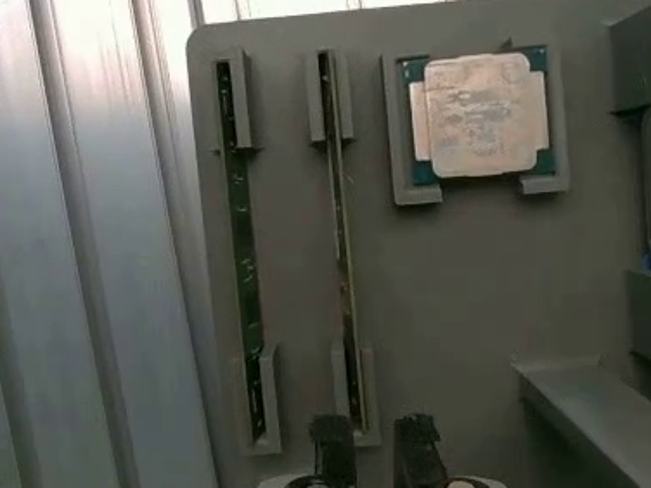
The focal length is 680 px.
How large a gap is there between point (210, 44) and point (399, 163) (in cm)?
8.6

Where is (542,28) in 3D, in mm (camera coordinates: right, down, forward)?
(82, -82, 255)

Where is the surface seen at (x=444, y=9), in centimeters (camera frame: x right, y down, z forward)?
(4.5, -8.9, 25.5)

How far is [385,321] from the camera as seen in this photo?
0.868 feet

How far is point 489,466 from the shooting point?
270 mm

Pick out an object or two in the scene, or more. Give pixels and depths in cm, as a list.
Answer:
- flat grey plastic holder tray [468,315]: 26.5 cm
- square silver CPU chip [476,116]: 24.4 cm

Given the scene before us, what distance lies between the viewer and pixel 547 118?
24.8 cm

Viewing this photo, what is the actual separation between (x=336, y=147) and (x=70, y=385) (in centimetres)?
14.6

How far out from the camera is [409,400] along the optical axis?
268mm

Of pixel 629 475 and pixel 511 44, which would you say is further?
pixel 511 44

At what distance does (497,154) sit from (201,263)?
122 mm

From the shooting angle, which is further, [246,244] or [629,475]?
[246,244]

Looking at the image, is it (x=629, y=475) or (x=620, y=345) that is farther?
(x=620, y=345)

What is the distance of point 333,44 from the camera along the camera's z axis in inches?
10.06

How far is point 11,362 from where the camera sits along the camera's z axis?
0.277 m

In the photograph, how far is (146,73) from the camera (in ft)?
0.874

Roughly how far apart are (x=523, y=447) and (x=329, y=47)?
6.71 inches

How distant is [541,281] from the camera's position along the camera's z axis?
26.4 centimetres
